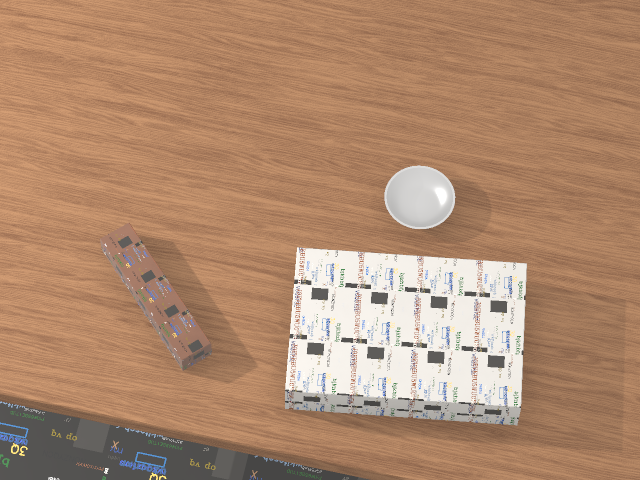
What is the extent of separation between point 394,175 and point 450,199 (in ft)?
0.268

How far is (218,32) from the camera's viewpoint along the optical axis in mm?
3526

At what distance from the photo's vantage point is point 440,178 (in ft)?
11.189

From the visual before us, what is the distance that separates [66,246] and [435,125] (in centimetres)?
52.7

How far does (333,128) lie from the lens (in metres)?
3.464

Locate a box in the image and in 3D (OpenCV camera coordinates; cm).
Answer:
[407,336], at (11.2, 12.4, 326.5)

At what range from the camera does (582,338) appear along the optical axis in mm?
3334

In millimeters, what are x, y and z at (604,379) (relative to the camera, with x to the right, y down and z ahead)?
(370, 181, 3309)

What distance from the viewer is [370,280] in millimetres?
3298

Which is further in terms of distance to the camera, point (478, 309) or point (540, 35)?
point (540, 35)

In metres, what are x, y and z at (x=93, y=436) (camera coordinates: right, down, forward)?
(-0.373, 0.323, 4.190)

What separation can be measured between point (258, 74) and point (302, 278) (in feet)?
1.140

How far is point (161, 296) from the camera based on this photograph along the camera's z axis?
3.313m

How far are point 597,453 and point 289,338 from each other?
0.421 meters

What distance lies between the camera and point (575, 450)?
3.266m

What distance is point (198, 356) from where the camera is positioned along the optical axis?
329.7 centimetres
